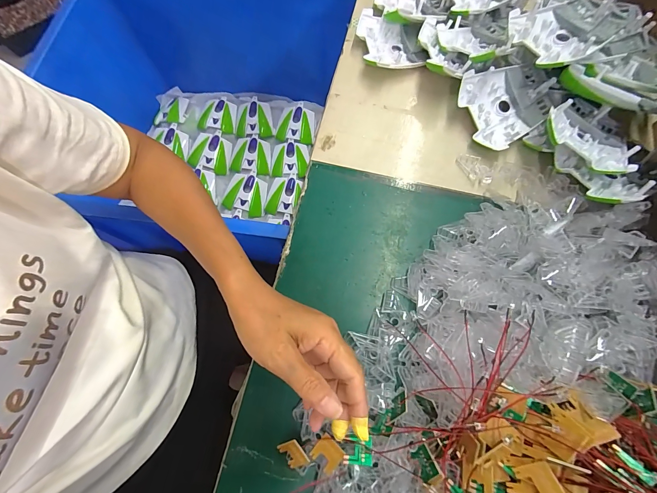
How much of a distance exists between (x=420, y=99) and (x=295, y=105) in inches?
16.90

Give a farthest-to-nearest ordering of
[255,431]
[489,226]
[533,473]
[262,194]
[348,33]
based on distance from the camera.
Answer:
[262,194]
[348,33]
[489,226]
[255,431]
[533,473]

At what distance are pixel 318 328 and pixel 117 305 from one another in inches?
9.52

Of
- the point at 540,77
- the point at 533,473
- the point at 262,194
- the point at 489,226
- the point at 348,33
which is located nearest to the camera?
the point at 533,473

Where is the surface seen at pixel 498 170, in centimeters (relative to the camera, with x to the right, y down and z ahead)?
(20.8, -9.4, 37.4)

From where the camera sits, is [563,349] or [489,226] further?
[489,226]

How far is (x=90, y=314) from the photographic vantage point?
307 mm

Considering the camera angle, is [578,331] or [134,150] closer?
[578,331]

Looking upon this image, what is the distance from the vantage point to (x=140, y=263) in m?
0.41

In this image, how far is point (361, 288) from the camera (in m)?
0.35

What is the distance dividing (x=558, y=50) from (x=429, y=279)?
0.997 feet

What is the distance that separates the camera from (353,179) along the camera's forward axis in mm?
389

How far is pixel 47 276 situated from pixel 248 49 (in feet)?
2.23

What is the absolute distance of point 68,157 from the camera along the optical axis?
0.792 feet

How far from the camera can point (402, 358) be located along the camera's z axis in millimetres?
311

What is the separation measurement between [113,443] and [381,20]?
24.70 inches

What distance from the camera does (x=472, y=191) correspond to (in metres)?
0.38

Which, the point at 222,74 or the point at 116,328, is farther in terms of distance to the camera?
the point at 222,74

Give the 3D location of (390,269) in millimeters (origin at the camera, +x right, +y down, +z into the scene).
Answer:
(72, 26, 352)

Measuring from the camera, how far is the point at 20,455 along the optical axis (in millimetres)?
249

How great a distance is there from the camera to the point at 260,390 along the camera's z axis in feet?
1.03

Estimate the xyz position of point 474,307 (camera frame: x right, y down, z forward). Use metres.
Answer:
(0.141, 0.059, 0.295)

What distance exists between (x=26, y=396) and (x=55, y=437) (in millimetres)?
86
